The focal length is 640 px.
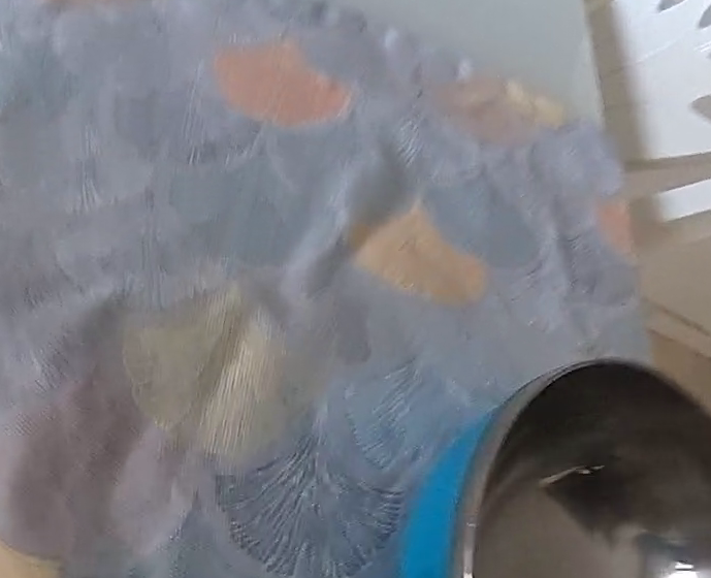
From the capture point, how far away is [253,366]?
189 millimetres

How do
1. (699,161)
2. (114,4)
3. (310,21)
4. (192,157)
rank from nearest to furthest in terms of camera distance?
(192,157) → (114,4) → (310,21) → (699,161)

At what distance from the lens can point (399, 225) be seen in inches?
9.47

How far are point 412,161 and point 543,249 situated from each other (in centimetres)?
6.9

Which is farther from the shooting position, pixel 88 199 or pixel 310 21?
pixel 310 21

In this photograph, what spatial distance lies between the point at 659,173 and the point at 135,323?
37.7 cm

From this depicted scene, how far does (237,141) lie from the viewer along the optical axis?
22.8 centimetres

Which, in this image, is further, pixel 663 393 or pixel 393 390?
pixel 393 390

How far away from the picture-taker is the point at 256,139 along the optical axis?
0.232 meters

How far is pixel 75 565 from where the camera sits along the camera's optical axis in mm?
142

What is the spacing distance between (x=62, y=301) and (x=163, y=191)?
0.169ft

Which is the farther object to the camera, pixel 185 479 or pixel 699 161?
pixel 699 161

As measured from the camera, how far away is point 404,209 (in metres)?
0.245

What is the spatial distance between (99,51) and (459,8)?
8.13 inches

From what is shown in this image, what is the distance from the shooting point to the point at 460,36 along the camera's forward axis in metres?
0.327

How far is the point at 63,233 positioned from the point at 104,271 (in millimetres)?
20

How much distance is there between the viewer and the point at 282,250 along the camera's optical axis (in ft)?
0.700

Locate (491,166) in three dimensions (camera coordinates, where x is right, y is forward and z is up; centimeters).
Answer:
(6.0, 28.2, 5.7)

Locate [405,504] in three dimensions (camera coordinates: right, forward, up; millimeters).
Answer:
(15, 186, -66)

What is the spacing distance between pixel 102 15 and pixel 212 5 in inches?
1.94

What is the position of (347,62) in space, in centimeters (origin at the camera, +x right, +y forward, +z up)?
(-0.6, 27.4, 10.3)

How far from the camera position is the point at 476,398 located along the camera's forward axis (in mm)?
217

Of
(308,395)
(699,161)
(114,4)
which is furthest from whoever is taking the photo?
(699,161)
